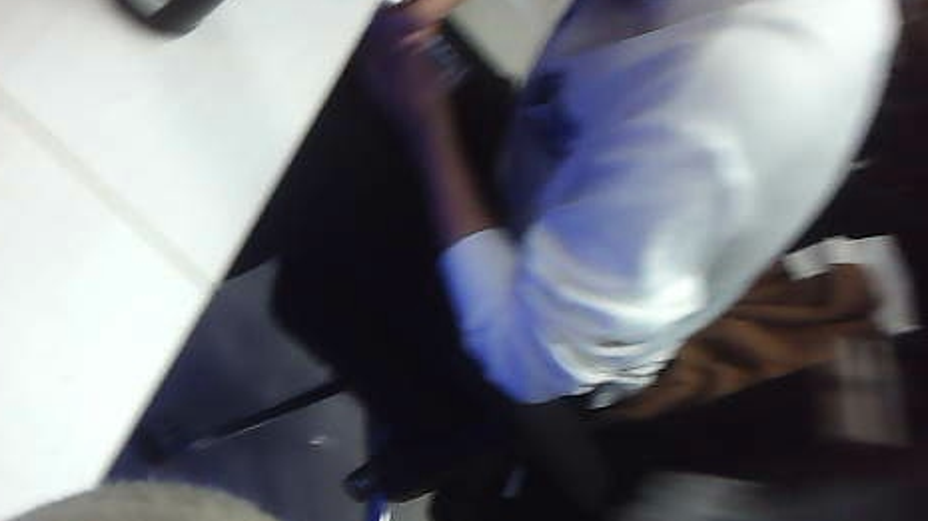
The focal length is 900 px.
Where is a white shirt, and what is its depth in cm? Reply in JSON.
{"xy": [693, 120], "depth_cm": 65.1}
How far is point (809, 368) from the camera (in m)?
1.058
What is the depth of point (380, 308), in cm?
101.1
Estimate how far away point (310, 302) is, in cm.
105.6
